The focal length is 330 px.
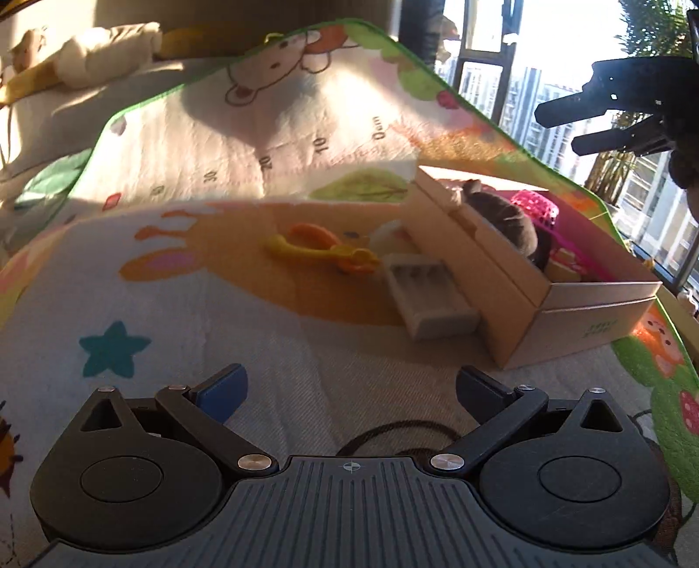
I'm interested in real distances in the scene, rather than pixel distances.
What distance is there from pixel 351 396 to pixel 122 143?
2.243 ft

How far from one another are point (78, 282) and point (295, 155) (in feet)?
1.361

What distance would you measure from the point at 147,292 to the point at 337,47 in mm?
539

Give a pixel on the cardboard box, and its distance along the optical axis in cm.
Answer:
(581, 315), 17.5 cm

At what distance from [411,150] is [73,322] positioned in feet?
1.738

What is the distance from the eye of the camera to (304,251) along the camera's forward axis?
256 millimetres

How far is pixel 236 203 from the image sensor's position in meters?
0.324

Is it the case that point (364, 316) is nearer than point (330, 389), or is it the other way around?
point (330, 389)

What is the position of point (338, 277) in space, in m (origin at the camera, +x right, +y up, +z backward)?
(-0.009, 0.008, -0.246)

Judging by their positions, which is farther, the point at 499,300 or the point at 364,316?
the point at 364,316

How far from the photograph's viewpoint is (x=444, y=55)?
4.249 ft

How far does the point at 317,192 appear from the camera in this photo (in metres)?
0.477

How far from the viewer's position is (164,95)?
51.5 cm

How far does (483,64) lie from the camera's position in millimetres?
2349

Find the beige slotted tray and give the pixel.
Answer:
(430,302)

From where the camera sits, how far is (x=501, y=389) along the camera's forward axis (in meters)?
0.098

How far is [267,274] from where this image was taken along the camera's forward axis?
23.5 cm

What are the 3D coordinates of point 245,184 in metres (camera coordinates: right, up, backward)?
(-0.171, 0.170, -0.495)

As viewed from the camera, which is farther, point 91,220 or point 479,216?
point 91,220
